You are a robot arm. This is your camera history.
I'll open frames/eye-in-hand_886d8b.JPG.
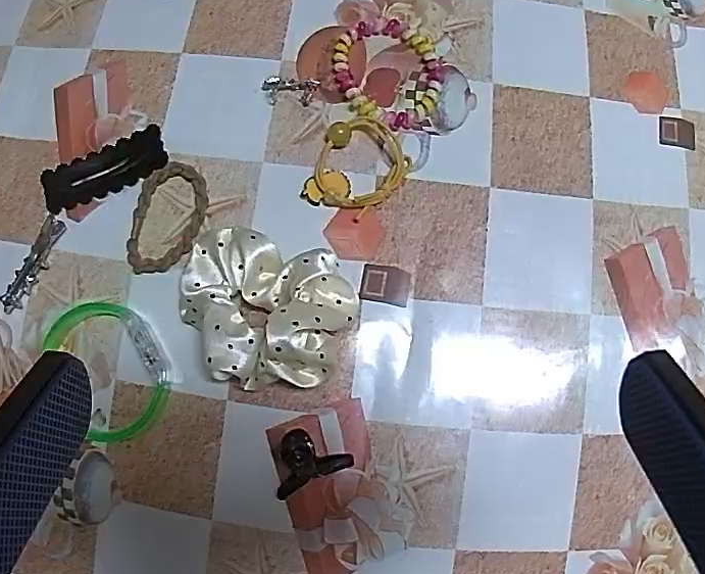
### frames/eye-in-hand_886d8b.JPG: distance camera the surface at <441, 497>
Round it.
around 0.32 m

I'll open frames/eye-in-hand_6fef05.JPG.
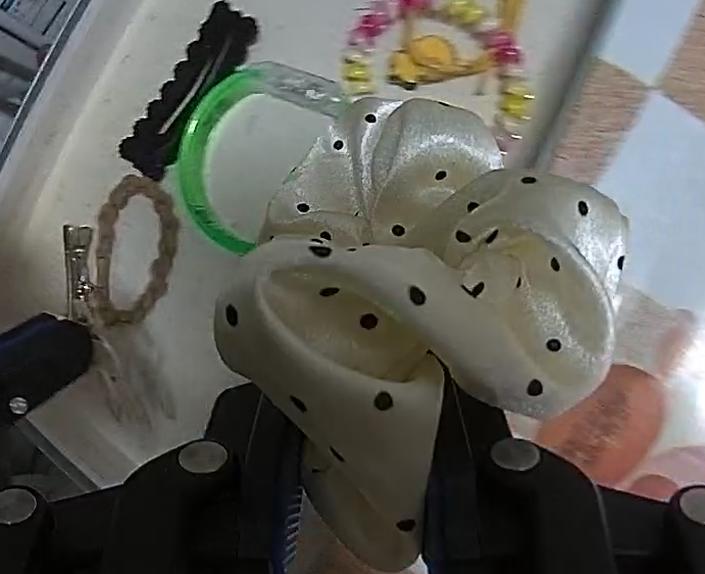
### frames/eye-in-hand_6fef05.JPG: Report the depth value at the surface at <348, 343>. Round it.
around 0.10 m

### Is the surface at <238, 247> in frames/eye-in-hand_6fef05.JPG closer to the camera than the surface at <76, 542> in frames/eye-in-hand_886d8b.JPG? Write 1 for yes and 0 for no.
1

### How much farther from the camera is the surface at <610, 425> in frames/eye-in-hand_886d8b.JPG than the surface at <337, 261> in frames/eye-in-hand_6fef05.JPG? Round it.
0.22 m

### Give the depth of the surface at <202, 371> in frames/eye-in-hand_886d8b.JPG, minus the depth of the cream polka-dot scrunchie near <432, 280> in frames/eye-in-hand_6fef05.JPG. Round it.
0.23 m

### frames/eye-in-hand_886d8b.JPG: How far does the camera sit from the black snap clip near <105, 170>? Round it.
around 0.35 m

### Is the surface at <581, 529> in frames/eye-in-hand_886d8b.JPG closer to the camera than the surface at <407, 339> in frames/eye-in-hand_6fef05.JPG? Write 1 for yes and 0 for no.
0

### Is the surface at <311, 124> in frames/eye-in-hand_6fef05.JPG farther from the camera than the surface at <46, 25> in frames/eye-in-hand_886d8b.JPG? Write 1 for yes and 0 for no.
0

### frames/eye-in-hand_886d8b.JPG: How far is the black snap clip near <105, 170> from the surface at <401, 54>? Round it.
around 0.19 m

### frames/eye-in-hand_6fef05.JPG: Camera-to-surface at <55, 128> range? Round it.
around 0.27 m

